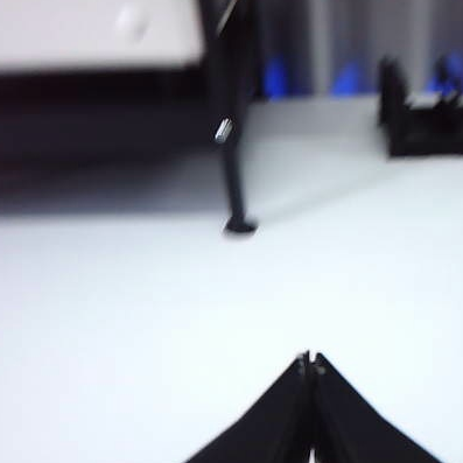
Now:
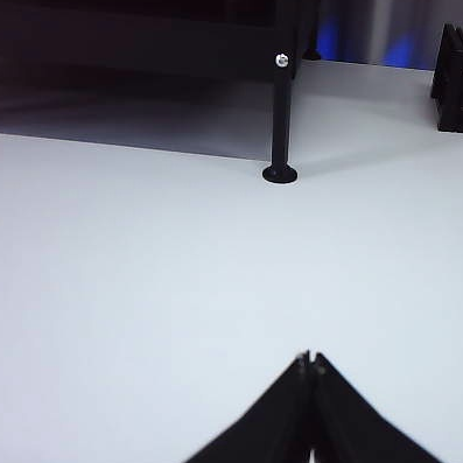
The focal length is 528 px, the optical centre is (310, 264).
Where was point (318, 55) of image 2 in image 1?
[267, 95]
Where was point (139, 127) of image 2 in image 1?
[99, 196]
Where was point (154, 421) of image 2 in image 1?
out of view
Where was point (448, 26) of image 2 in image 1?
[382, 61]
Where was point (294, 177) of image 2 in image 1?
[255, 227]
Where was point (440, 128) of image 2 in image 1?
[390, 155]
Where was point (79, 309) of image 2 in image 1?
[59, 400]
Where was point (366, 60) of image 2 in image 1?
[315, 89]
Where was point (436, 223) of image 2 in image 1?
[393, 257]
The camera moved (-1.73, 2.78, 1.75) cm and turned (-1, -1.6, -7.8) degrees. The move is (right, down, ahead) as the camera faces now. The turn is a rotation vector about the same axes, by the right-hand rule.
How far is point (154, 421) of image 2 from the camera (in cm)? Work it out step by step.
In image 1: out of view, so can't triangulate
Estimated depth ≈ 23.6 cm
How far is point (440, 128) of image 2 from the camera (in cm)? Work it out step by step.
In image 1: (390, 155)
Lens distortion: small
Without the rotation = (390, 155) rotated by (1, 1.6, 7.8) degrees = (420, 158)
Parallax in y = 158 - 128 = 30 px
Pixels from centre = 158 - 264 = -106 px
Depth = (focal length · move down - pixels from centre · move ahead) / parallax = (528 · 2.78 - (-106) · 1.75) / 30 = (1467.84 - (-185.5)) / 30 = 1653.34 / 30 = 55.1 cm
